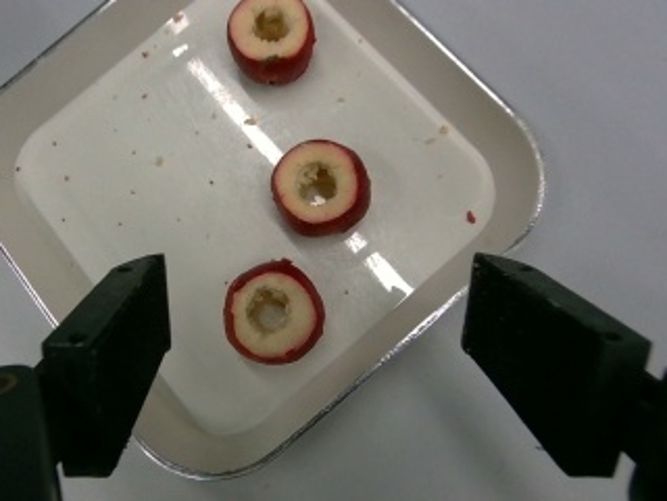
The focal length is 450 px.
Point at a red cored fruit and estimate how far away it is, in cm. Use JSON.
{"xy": [272, 312], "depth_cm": 13.5}
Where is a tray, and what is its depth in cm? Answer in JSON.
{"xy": [126, 145], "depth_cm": 16.4}
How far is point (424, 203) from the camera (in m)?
0.151
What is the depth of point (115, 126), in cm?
16.6
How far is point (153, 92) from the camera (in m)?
0.167
